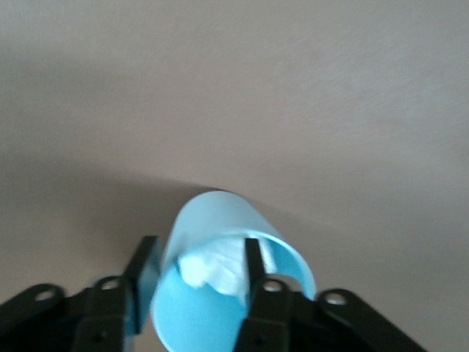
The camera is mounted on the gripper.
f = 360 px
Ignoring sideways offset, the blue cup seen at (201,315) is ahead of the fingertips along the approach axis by 1.7 cm.
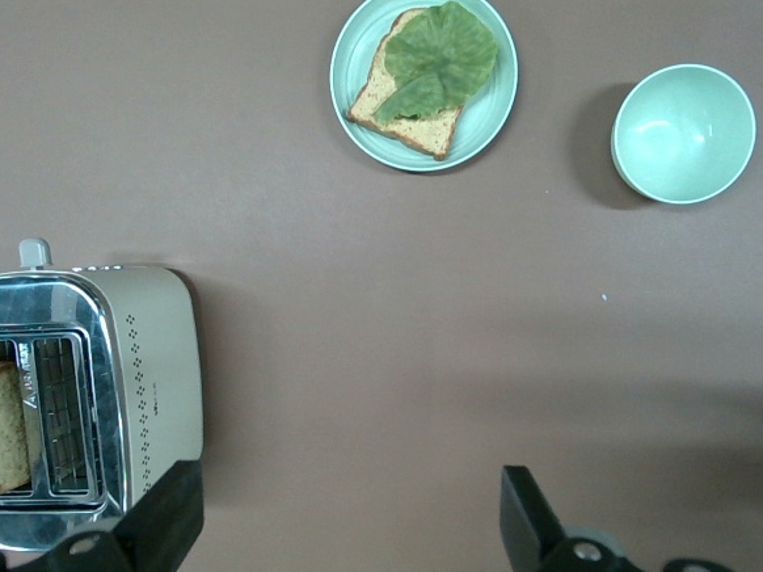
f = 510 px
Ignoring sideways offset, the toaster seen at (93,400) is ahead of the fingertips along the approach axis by 26.9 cm.
